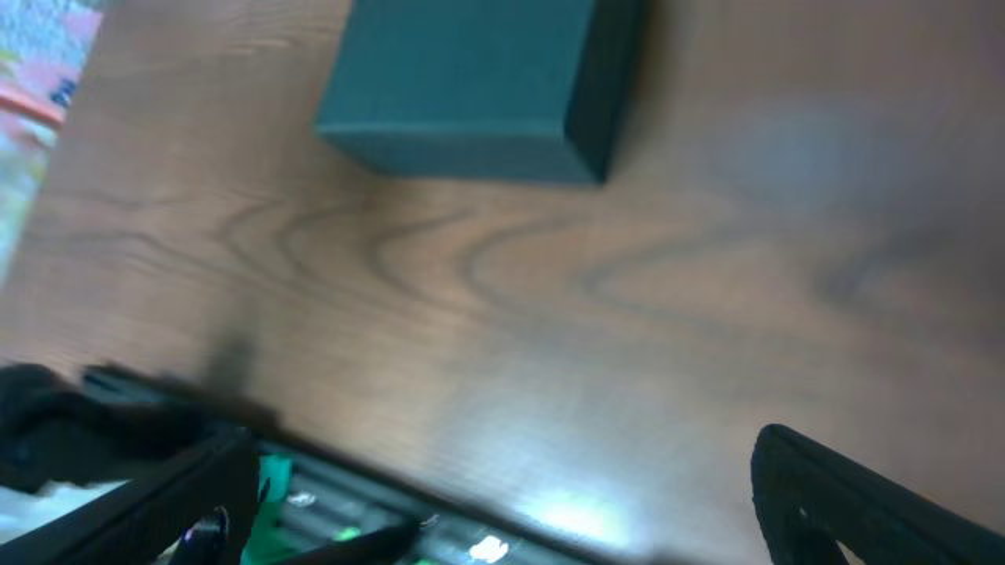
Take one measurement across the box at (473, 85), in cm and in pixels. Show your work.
Physical span ≈ 21.1 cm
Edge pixels: (330, 80), (625, 92)
Span in the image = √((625 − 330)² + (92 − 80)²) = 295 px
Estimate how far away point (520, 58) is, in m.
0.296
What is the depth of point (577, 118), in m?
0.290
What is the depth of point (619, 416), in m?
0.304
